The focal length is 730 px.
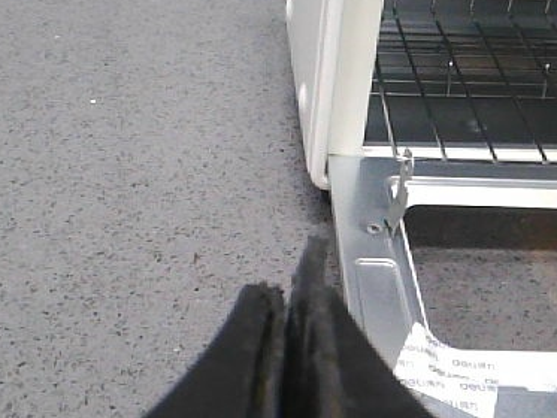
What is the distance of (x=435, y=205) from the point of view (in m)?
0.354

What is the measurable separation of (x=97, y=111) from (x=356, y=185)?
20.2 cm

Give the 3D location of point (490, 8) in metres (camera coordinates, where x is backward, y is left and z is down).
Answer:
(-0.555, -0.163, -0.155)

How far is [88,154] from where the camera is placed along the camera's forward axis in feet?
1.430

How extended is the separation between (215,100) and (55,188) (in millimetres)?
133

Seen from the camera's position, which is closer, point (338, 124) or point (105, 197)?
point (338, 124)

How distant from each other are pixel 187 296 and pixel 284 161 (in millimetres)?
124

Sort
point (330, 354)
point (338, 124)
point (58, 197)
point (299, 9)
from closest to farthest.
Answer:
point (330, 354), point (338, 124), point (58, 197), point (299, 9)

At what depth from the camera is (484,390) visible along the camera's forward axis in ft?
0.879

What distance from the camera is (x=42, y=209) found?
15.50 inches

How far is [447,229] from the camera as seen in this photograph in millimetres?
395

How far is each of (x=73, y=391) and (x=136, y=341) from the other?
0.034m

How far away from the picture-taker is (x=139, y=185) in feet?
1.360

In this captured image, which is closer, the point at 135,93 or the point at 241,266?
the point at 241,266

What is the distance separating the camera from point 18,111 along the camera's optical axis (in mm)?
471

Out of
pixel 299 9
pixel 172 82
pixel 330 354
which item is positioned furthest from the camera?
pixel 172 82

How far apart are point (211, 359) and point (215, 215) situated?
30.3cm

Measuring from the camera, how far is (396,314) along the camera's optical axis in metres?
0.294

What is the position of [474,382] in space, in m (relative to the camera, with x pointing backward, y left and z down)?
(-0.270, -0.071, 0.063)

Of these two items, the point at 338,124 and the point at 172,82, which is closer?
the point at 338,124

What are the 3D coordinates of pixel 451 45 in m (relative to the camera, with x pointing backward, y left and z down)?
(-0.507, -0.122, -0.115)

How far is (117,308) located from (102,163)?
11.8 cm

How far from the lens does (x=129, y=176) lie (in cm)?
42.0
